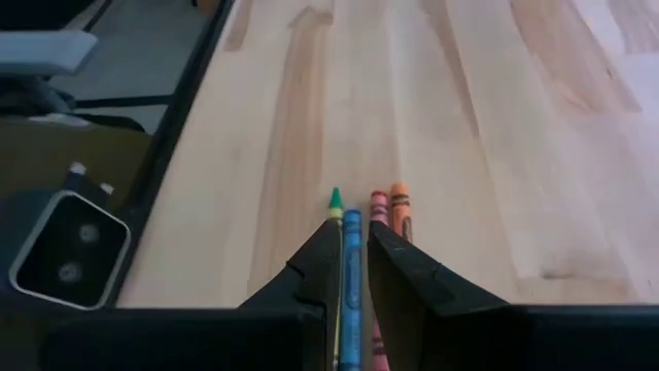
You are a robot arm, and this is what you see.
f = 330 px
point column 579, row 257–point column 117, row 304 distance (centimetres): 21.4
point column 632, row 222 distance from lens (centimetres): 14.9
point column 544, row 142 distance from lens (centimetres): 17.9
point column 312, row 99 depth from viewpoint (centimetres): 22.4
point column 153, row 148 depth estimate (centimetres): 21.7
